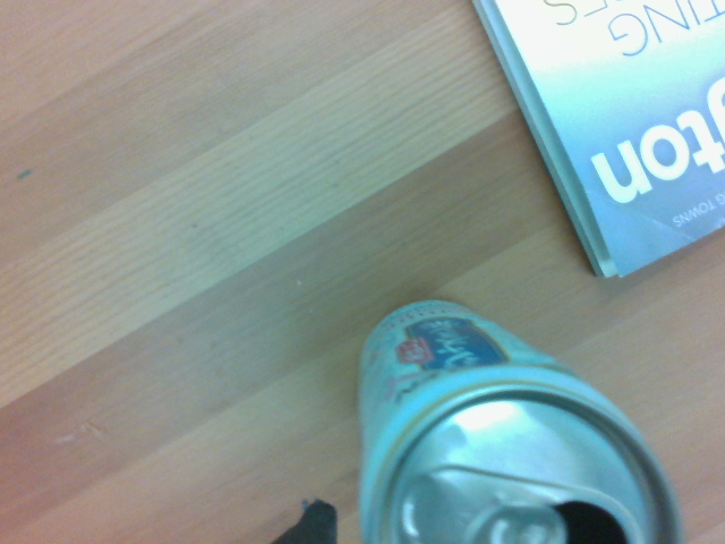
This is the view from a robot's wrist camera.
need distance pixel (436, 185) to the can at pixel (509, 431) 15.3 cm.
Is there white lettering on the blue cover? Yes, there is.
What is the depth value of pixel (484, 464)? 11.5 cm.
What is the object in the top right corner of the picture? A blue book or booklet
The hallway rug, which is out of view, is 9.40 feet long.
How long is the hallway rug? The hallway rug is 9.40 feet long.
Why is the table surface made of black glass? It isn't black glass; the surface is light brown wood with a visible grain.
